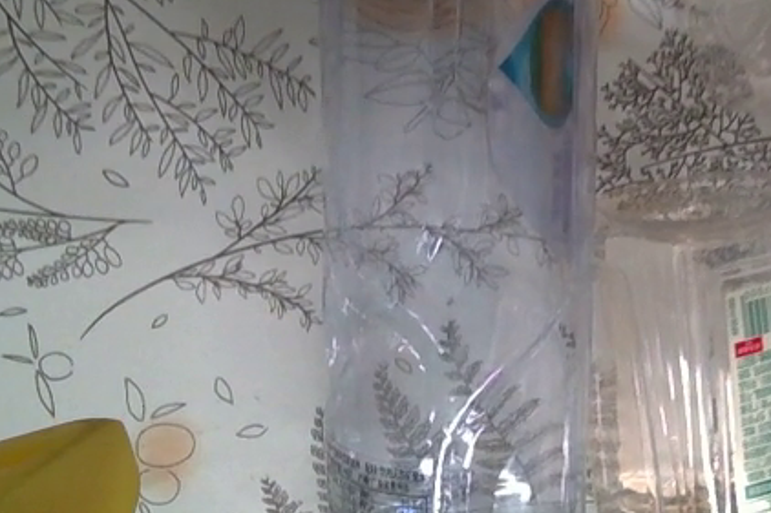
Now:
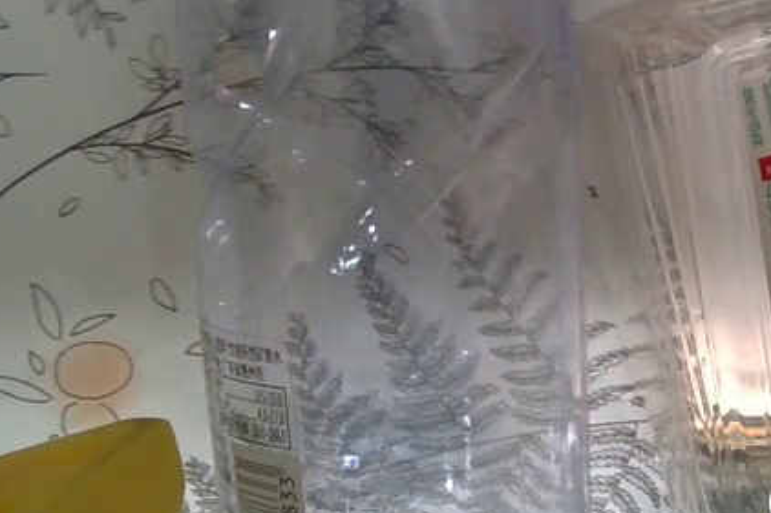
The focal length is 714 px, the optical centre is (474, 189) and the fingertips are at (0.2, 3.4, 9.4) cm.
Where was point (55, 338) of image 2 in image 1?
[139, 420]
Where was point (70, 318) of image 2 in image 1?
[151, 405]
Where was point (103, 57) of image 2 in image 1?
[196, 210]
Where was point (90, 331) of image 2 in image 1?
[166, 415]
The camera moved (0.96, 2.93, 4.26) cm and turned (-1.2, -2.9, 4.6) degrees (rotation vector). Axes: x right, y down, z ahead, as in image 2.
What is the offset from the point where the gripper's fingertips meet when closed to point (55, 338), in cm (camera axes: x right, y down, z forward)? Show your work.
Match in image 1: (139, 420)
Lens distortion: small
With the camera's turn undone = (139, 420) rotated by (1.2, 2.9, -4.6) degrees = (202, 423)
Disparity in x = 202 − 55 = 147 px
Pixels from centre = 202 − 474 = -272 px
Depth = (focal length × move right − pixels from centre × move ahead) / disparity = (714 × 0.96 − (-272) × 4.26) / 147 = (685.44 − (-1158.72)) / 147 = 1844.16 / 147 = 12.5 cm
Right of the camera = (x − centre x) × depth / focal length = (55 − 474) × 12.5 / 714 = -7.3 cm
Down from the camera = (y − centre y) × depth / focal length = (338 − 189) × 12.5 / 714 = 2.6 cm
Offset = (right, down, depth) − fingertips = (-7.3, 2.6, 12.5) − (0.2, 3.4, 9.4) = (-7.5, -0.8, 3.1) cm
Is that point where the fingertips would close? no
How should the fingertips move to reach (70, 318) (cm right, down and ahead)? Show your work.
Match in image 1: (151, 405)
Lens distortion: small
With the camera's turn undone = (151, 405) rotated by (1.2, 2.9, -4.6) degrees = (213, 408)
Disparity in x = 213 − 70 = 143 px
Pixels from centre = 213 − 474 = -261 px
Depth = (focal length × move right − pixels from centre × move ahead) / disparity = (714 × 0.96 − (-261) × 4.26) / 143 = (685.44 − (-1111.86)) / 143 = 1797.3 / 143 = 12.6 cm
Right of the camera = (x − centre x) × depth / focal length = (70 − 474) × 12.6 / 714 = -7.1 cm
Down from the camera = (y − centre y) × depth / focal length = (318 − 189) × 12.6 / 714 = 2.3 cm
Offset = (right, down, depth) − fingertips = (-7.1, 2.3, 12.6) − (0.2, 3.4, 9.4) = (-7.3, -1.1, 3.2) cm
Is that point where the fingertips would close? no
